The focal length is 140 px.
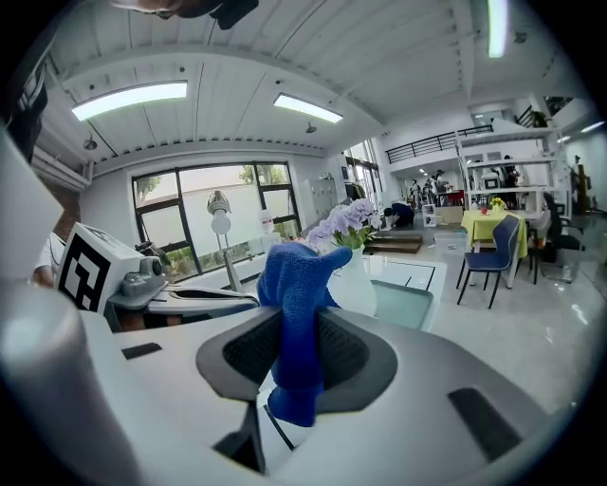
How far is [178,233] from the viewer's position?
227.8cm

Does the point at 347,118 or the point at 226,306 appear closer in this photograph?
the point at 226,306

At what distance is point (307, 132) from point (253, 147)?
4.132 ft

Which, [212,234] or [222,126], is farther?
[212,234]

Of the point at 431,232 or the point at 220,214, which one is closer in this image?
the point at 220,214

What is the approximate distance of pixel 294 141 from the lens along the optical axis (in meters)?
3.11

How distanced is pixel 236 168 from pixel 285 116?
1541 mm

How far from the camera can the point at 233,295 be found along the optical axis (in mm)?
141

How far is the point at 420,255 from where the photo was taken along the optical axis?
2.22 m

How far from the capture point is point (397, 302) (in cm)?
36.6

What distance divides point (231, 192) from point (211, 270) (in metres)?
1.72

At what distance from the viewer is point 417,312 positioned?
0.983 ft

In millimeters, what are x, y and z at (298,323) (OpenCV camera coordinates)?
(-3, 55, 87)

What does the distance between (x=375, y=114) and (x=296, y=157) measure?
82.44 inches

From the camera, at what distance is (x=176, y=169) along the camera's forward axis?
2121mm

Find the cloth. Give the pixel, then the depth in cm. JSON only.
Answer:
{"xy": [296, 319], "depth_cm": 8.8}

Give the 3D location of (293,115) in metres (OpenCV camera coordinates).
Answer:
(-0.159, -2.238, 2.086)

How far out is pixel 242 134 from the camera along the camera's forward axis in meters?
2.30
